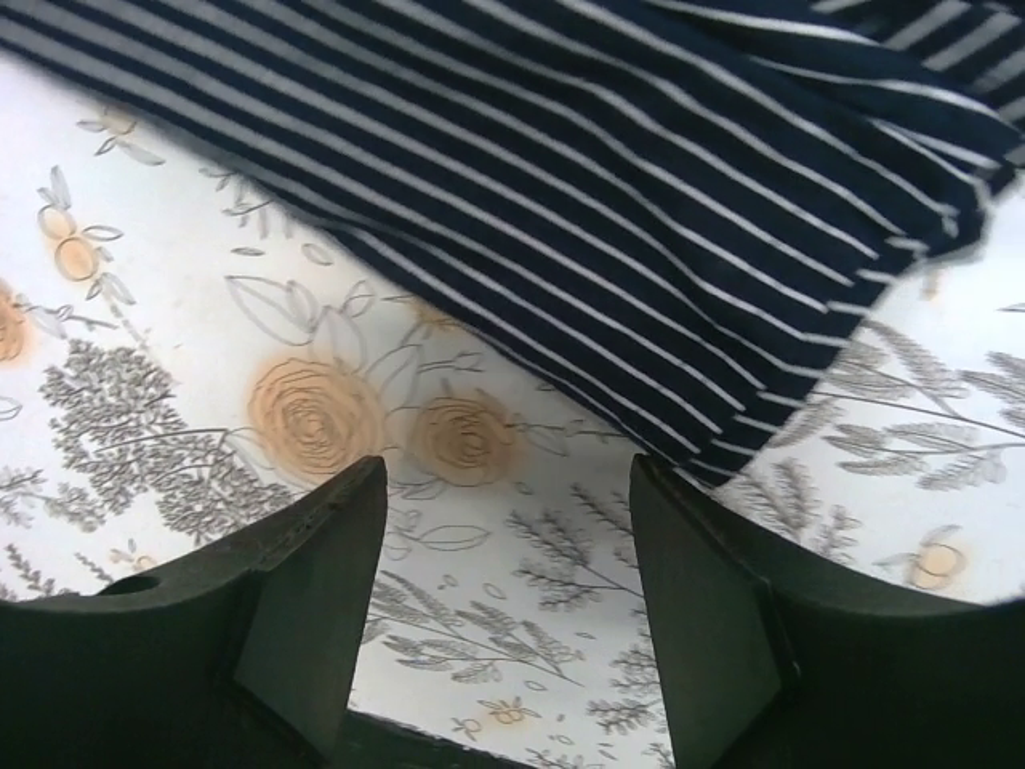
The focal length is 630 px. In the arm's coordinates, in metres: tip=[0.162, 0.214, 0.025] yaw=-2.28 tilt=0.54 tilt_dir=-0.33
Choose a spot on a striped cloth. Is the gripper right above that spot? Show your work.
Striped cloth: at (663, 199)
Going straight down, the gripper lands at: (519, 446)
Offset right in the picture ≈ 0.031 m
Offset up in the picture ≈ 0.062 m
Picture right, in the arm's axes = (cos(yaw), sin(yaw)) = (cos(-2.28), sin(-2.28)) = (-0.651, -0.759)
Picture up, in the arm's axes = (-sin(yaw), cos(yaw)) = (0.759, -0.651)
Move = offset right · picture right + offset up · picture up = 0.031 · (-0.651, -0.759) + 0.062 · (0.759, -0.651) = (0.027, -0.064) m
New position = tip + move = (0.162, 0.214) + (0.027, -0.064) = (0.189, 0.150) m
Length of the move = √(0.027² + (-0.064)²) = 0.069 m
Lined up (within 0.02 m)? 0.069 ≥ 0.02, so no
